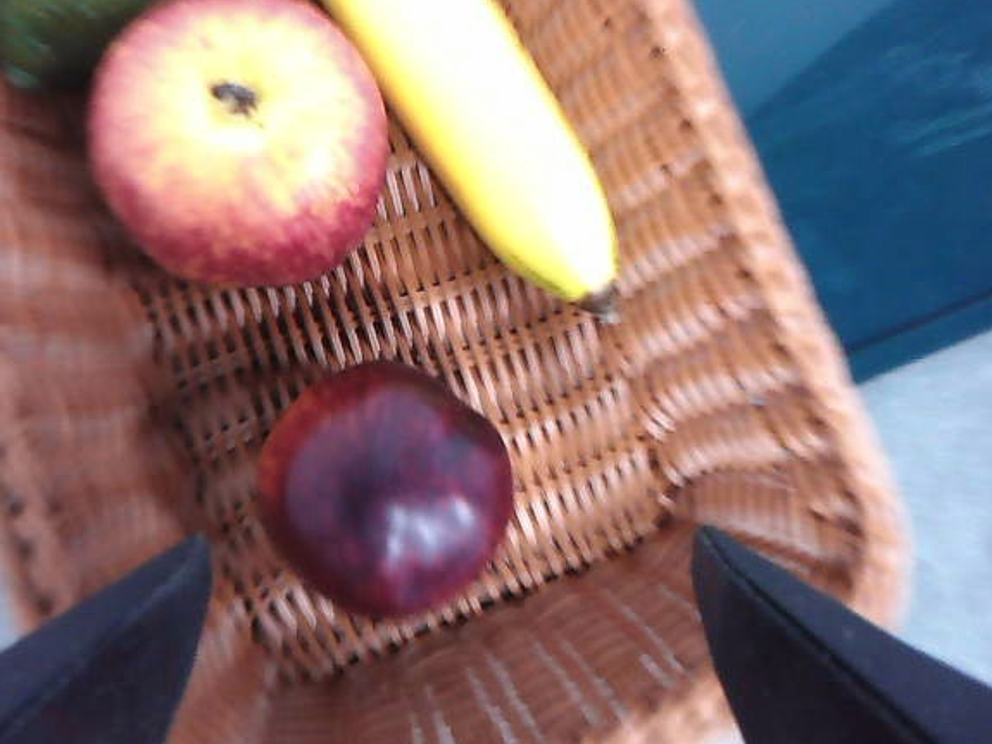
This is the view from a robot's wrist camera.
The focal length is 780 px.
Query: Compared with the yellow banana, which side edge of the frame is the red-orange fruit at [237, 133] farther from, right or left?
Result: Right
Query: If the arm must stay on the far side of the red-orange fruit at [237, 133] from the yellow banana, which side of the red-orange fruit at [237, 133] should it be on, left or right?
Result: Left
